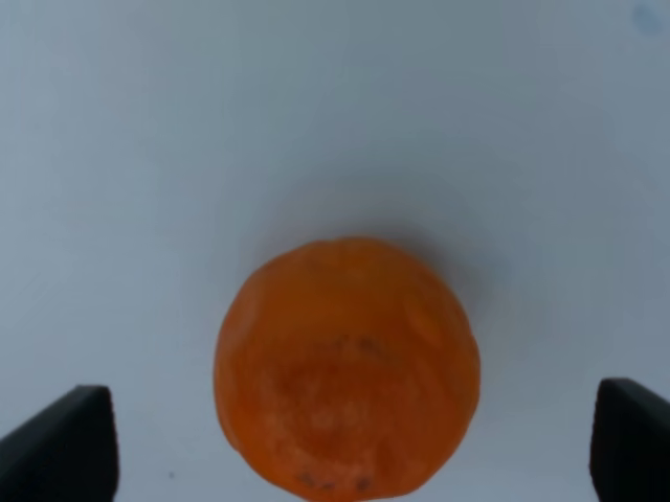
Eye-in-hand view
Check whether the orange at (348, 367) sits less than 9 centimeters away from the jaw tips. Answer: Yes.
